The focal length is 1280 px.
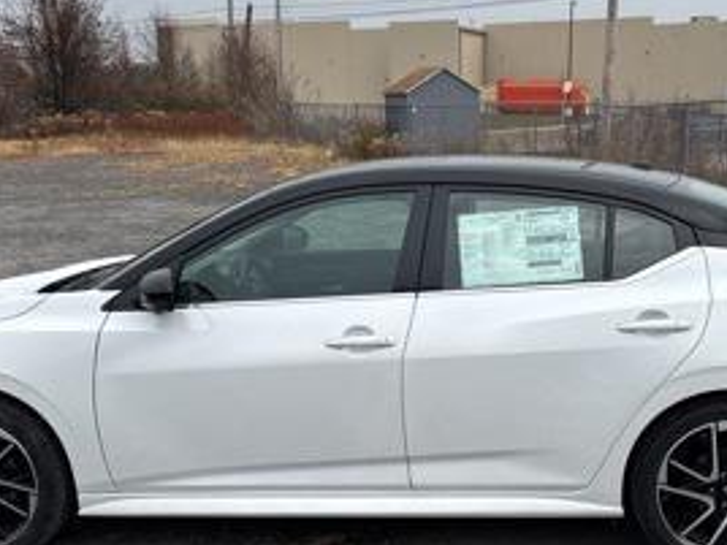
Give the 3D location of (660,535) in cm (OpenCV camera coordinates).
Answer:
(104, 92, 438)

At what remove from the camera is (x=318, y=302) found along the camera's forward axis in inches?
180

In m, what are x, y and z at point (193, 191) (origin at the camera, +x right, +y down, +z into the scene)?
(-3.12, -1.49, 24.03)

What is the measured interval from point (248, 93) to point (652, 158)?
3651 cm

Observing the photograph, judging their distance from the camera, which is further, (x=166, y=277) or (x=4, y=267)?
(x=4, y=267)

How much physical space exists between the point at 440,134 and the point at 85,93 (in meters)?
24.7

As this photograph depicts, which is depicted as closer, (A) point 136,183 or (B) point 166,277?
(B) point 166,277

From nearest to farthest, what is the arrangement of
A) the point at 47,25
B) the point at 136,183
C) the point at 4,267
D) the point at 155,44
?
the point at 4,267 → the point at 136,183 → the point at 47,25 → the point at 155,44

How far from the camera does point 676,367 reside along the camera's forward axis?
427 centimetres

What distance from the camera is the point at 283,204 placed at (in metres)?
4.72

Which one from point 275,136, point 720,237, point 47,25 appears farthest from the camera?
point 47,25

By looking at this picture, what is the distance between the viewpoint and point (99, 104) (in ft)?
179

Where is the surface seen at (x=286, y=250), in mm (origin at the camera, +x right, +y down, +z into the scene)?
(-279, -77, 4700)

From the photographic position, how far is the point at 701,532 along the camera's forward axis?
172 inches

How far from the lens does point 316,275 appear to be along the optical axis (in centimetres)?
465

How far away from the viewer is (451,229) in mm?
4577

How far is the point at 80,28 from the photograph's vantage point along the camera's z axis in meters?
53.5

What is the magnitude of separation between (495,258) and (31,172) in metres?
29.2

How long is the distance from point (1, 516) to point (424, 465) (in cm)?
160

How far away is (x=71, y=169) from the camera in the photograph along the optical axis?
1292 inches

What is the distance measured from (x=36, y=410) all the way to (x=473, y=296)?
1634 mm

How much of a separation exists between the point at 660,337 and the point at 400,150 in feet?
83.6

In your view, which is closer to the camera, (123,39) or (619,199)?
(619,199)
